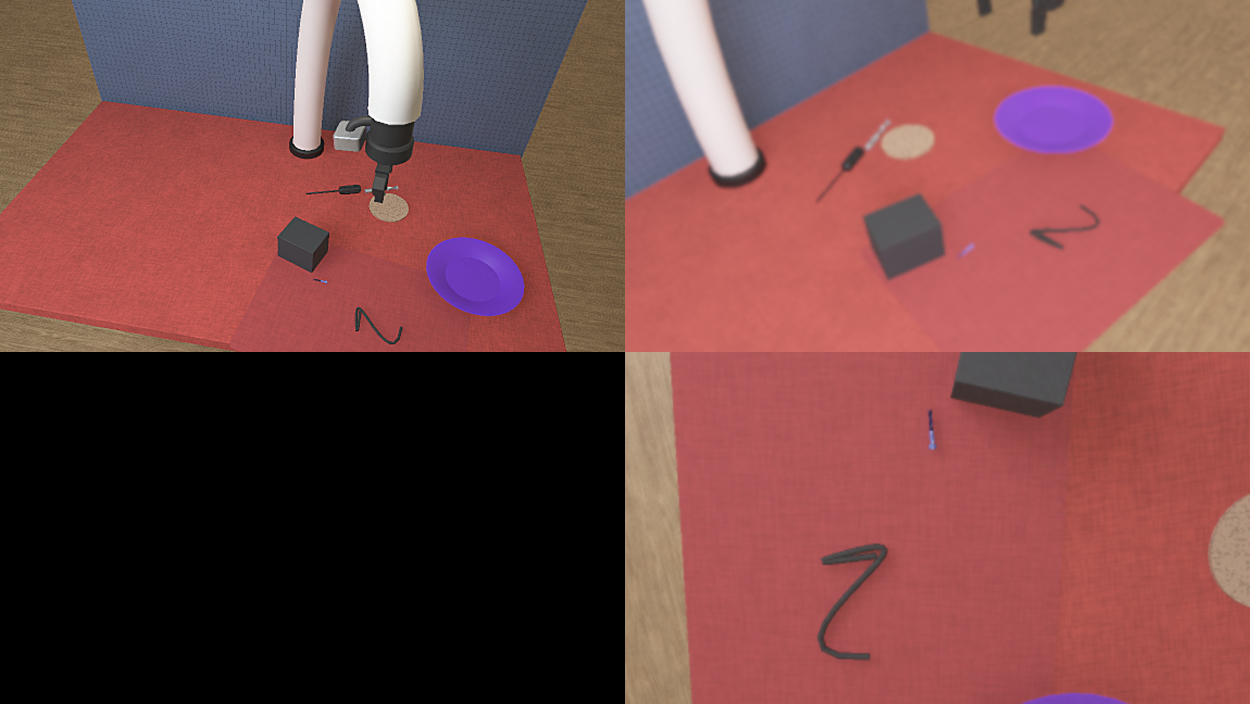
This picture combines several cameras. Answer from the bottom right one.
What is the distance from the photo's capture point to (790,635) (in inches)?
14.20

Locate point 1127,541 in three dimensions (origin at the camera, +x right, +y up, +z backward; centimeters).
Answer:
(13.8, -1.1, -36.0)

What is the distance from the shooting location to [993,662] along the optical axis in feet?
1.202

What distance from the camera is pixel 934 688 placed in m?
0.368

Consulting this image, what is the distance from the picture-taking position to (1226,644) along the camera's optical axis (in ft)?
1.213

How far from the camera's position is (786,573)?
0.355 metres

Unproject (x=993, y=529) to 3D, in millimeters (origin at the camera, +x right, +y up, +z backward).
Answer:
(40, -3, -355)

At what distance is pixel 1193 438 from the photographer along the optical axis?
0.353m

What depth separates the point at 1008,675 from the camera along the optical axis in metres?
0.368

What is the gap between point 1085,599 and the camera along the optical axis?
14.32 inches

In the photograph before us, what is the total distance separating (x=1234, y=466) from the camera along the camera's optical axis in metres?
0.355
